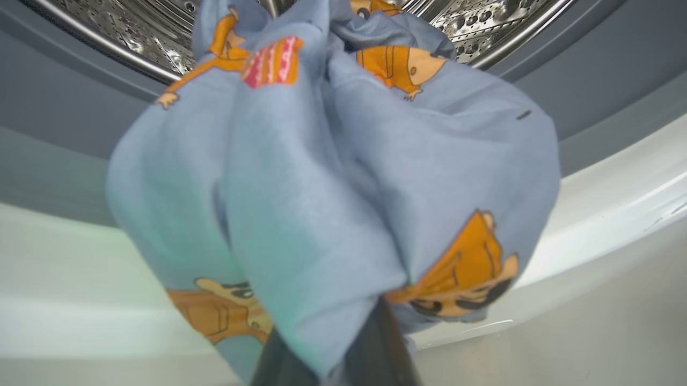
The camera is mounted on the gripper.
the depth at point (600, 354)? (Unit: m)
approximately 0.383 metres
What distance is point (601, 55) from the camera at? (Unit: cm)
approximately 10.7 centimetres
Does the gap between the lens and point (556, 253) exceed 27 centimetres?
no
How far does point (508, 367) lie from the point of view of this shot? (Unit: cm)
approximately 35.9 centimetres
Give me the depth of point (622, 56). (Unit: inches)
approximately 3.9 inches
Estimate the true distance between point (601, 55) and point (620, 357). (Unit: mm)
approximately 540 millimetres
